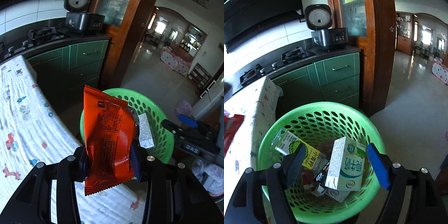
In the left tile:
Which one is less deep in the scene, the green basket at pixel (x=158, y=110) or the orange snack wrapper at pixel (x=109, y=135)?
The orange snack wrapper
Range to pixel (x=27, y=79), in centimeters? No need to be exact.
24 centimeters
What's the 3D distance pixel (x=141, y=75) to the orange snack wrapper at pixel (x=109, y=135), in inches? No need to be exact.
84 inches
